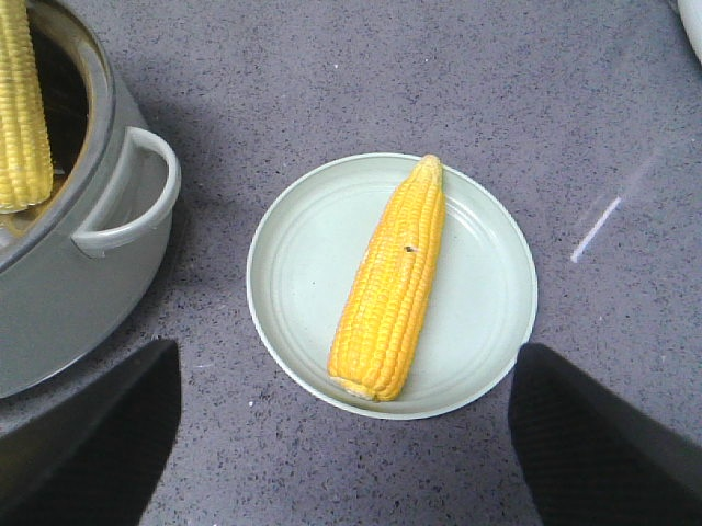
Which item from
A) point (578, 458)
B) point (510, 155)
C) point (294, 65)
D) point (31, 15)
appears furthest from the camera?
point (294, 65)

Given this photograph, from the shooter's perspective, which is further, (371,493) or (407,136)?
(407,136)

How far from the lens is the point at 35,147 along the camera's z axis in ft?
1.034

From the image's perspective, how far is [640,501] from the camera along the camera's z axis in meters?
0.075

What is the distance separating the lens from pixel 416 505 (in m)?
0.327

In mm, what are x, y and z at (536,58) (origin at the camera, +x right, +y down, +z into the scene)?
(172, -174, 512)

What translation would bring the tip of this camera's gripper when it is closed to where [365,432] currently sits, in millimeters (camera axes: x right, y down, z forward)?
(9, 87, 225)

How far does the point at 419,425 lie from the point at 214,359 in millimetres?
140

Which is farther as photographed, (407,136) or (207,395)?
(407,136)

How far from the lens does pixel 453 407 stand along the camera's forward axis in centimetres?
32.9

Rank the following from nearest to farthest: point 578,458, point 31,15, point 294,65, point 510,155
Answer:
point 578,458 → point 31,15 → point 510,155 → point 294,65

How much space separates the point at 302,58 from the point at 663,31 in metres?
0.352

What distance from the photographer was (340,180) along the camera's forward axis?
40.9 centimetres

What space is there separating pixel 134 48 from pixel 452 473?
0.436 meters

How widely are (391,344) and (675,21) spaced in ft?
1.519

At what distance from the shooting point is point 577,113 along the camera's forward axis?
482 mm

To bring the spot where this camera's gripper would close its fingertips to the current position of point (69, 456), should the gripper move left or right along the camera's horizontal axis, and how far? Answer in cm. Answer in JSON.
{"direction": "left", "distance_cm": 3.8}

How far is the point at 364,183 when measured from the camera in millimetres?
412

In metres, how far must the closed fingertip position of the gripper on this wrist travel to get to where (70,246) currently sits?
0.204

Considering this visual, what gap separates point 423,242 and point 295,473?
163 mm

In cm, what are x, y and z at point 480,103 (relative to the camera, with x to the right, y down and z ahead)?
(11.4, -12.5, 48.2)

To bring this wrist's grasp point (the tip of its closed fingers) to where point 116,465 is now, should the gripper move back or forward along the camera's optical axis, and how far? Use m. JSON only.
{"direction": "back", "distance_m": 0.029}

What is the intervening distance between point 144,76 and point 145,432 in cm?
44.1

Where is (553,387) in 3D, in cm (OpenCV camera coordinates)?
(3.7, 2.6, 10.2)

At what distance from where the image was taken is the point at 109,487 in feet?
0.292

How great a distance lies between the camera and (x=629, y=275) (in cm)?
40.7
